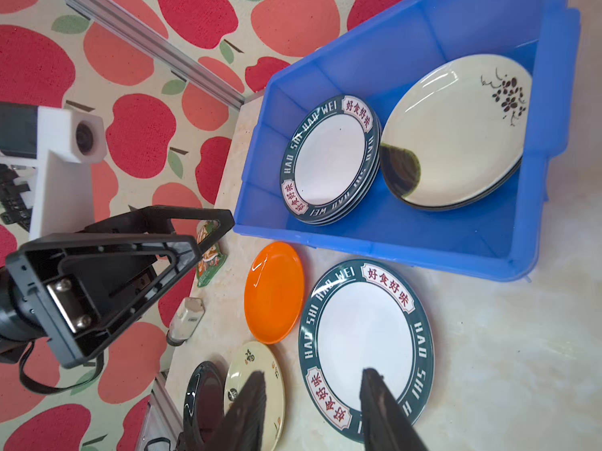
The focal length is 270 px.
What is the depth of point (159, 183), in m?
0.678
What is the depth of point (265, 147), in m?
0.432
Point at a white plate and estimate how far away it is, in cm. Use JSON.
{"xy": [453, 134], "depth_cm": 29.0}
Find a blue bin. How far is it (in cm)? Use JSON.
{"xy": [477, 240], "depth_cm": 25.9}
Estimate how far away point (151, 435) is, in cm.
64.6
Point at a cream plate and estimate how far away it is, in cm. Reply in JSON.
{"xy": [252, 357], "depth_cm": 45.4}
